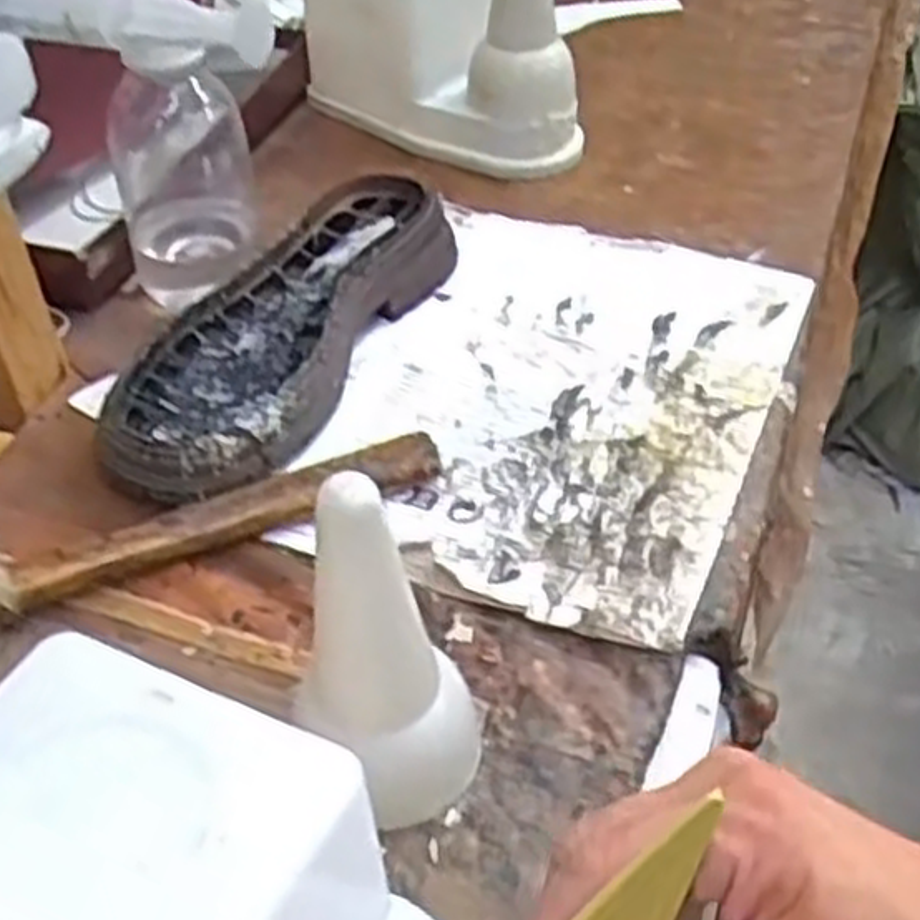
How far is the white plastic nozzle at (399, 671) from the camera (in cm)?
40.2
